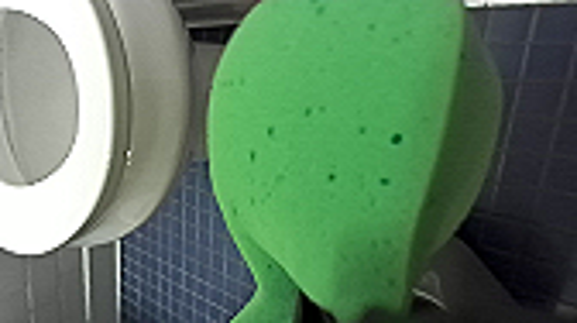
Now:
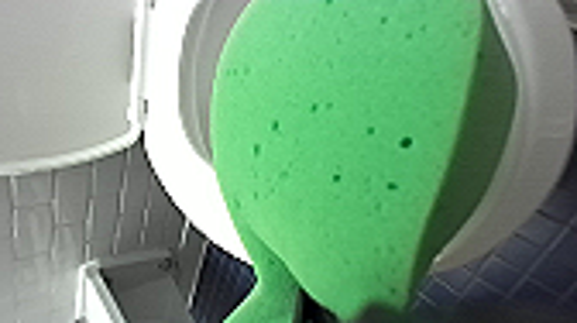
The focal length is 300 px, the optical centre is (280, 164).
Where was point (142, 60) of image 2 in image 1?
out of view
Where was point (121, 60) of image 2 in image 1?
out of view
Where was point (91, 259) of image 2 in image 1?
out of view
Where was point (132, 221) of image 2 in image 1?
[10, 306]
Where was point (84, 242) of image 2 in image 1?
out of view
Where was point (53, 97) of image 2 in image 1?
out of view
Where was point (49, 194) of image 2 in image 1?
out of view
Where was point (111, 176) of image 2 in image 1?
out of view
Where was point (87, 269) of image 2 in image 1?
out of view
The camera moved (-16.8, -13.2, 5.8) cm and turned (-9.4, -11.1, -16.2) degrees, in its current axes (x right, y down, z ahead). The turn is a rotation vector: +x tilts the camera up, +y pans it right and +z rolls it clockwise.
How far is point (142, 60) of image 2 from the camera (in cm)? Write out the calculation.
In image 1: out of view, so can't triangulate
Estimated depth ≈ 43.4 cm
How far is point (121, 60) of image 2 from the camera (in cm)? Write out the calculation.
In image 1: out of view, so can't triangulate
Estimated depth ≈ 43.7 cm
